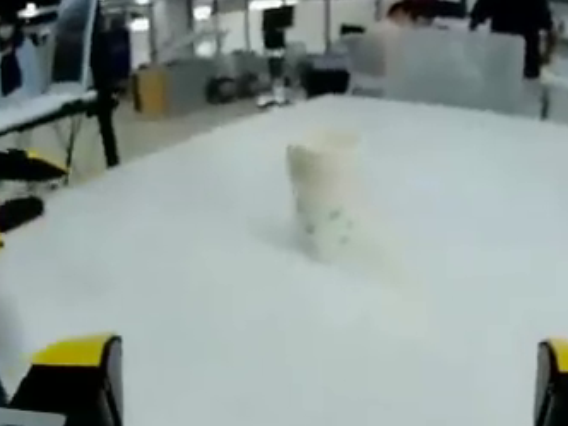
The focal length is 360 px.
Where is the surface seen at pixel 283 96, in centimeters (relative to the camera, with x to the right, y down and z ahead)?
(-3.0, -167.9, 506.3)

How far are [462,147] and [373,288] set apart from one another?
475mm

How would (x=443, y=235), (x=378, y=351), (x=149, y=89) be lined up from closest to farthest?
(x=378, y=351) < (x=443, y=235) < (x=149, y=89)

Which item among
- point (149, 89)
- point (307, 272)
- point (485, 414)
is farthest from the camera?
point (149, 89)

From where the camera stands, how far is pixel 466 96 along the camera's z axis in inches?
39.20

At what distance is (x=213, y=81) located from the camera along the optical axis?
5357mm

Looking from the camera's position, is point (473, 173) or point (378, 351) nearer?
point (378, 351)

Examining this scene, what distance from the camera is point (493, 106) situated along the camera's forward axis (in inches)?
37.39

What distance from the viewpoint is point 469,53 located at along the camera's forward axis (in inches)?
37.49

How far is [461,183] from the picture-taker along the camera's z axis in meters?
0.49

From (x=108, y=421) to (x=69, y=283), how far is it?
32.1 centimetres

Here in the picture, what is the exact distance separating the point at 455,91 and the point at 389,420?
1.08 metres

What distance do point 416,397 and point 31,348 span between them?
307mm

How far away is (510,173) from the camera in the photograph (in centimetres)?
51.5

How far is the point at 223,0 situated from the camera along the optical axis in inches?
208.54

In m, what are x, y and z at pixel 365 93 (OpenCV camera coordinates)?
(0.572, -0.852, 2.433)

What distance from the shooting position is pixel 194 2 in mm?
5280

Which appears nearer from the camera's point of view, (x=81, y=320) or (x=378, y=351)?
(x=378, y=351)

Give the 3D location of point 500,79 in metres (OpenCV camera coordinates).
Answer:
(0.661, -0.405, 0.914)

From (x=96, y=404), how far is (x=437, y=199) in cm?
46.1

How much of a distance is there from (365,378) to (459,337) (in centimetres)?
8.1

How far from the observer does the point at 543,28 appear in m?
1.54
